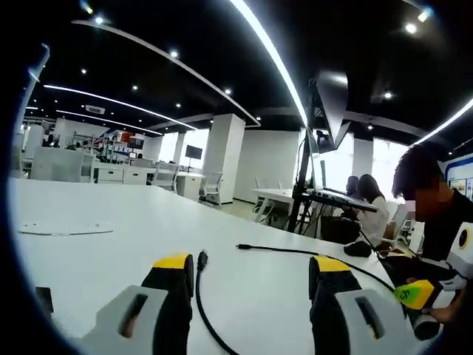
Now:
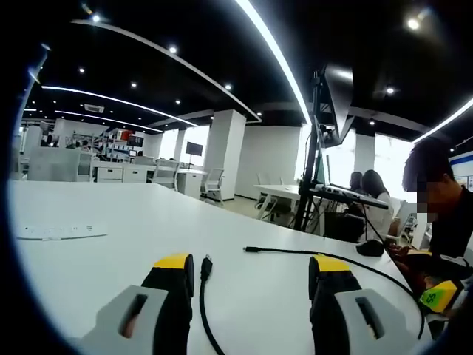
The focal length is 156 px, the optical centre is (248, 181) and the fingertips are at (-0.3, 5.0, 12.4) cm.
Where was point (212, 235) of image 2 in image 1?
[210, 235]
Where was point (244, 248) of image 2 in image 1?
[237, 245]
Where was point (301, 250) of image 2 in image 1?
[292, 249]
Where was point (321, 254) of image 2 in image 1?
[317, 254]
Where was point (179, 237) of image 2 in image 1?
[178, 238]
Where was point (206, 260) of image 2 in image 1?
[202, 253]
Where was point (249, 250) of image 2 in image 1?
[241, 247]
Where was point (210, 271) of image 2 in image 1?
[205, 262]
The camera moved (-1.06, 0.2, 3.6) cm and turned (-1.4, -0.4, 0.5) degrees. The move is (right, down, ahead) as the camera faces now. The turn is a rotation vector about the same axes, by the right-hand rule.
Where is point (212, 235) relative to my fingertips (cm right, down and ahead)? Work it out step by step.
Same point in image 1: (210, 235)
Lens distortion: small
Without the rotation = (210, 235) rotated by (1.4, 0.4, -0.5) degrees = (212, 231)
Disparity in y = 231 - 235 = -4 px, too small to triangulate
Depth ≈ 34.2 cm
Right of the camera ≈ -8.4 cm
Down from the camera ≈ 12.6 cm
Offset = (right, down, depth) - fingertips = (-8.4, 12.6, 34.2) - (-0.3, 5.0, 12.4) = (-8.1, 7.6, 21.8) cm
Between the fingers? no
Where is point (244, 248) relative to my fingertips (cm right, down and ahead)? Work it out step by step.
Same point in image 1: (237, 245)
Lens distortion: small
Without the rotation = (237, 245) rotated by (1.4, 0.4, -0.5) degrees = (239, 241)
Disparity in y = 241 - 248 = -7 px, too small to triangulate
Depth ≈ 28.8 cm
Right of the camera ≈ -0.9 cm
Down from the camera ≈ 13.1 cm
Offset = (right, down, depth) - fingertips = (-0.9, 13.1, 28.8) - (-0.3, 5.0, 12.4) = (-0.6, 8.1, 16.4) cm
Between the fingers? no
